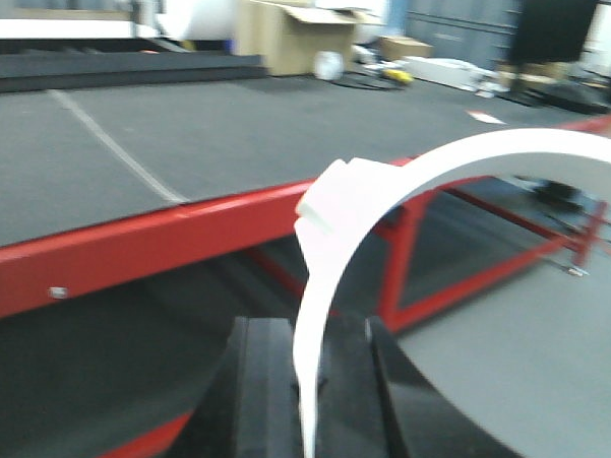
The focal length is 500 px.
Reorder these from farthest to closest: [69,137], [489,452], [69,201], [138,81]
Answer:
[138,81] → [69,137] → [69,201] → [489,452]

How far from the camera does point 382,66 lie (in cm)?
211.9

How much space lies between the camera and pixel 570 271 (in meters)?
2.179

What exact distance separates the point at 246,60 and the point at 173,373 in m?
1.065

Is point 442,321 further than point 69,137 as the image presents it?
Yes

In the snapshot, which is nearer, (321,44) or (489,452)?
(489,452)

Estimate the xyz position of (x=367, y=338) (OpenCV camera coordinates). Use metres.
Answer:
(0.013, 0.023, 0.105)

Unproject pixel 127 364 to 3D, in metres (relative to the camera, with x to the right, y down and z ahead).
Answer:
(-0.556, 0.423, 1.597)

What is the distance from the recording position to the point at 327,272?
14.1 centimetres

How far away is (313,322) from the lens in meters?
0.113

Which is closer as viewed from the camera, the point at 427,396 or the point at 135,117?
the point at 427,396

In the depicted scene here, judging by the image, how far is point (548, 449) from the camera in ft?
4.565

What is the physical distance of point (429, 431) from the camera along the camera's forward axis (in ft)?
0.250

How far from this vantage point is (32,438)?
4.470ft

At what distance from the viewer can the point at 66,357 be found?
63.73 inches

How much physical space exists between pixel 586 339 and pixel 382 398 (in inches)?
79.11

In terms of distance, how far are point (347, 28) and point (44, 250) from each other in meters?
1.530

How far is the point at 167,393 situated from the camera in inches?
59.35

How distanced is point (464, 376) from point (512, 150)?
159.7cm

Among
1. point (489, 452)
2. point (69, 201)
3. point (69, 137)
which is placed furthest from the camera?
point (69, 137)

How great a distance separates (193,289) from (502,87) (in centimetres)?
143.0

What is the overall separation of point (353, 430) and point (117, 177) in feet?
3.163

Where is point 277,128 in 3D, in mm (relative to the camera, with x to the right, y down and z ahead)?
(-74, -262, 1306)
